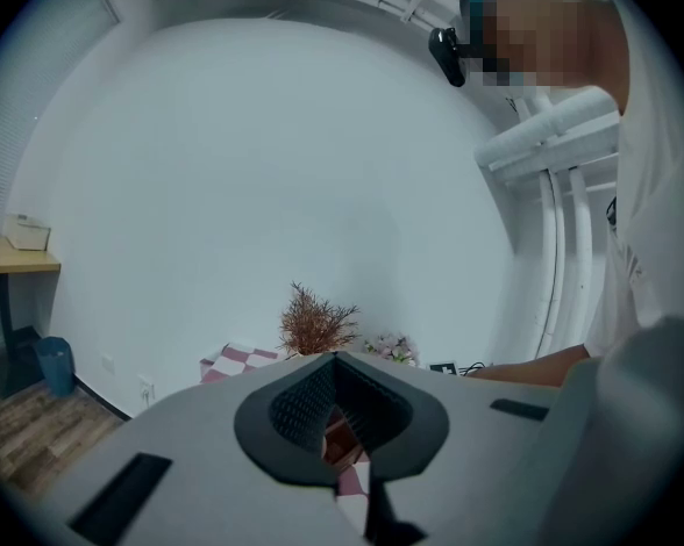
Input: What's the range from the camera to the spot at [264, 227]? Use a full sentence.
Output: The range from the camera to the spot at [264, 227] is 53.3 centimeters.
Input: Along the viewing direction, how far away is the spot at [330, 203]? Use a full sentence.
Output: The range from the camera to the spot at [330, 203] is 58.9 centimeters.
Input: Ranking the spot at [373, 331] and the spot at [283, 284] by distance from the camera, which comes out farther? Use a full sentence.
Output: For the spot at [373, 331] versus the spot at [283, 284], the deeper object is the spot at [373, 331].
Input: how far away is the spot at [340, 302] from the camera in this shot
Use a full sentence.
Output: Looking through the camera, the spot at [340, 302] is about 60.9 centimeters away.
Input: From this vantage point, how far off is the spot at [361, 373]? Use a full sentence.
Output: The spot at [361, 373] sits 8.4 centimeters from the camera.
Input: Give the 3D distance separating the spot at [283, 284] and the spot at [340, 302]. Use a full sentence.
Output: The straight-line distance between the spot at [283, 284] and the spot at [340, 302] is 20.5 centimeters.
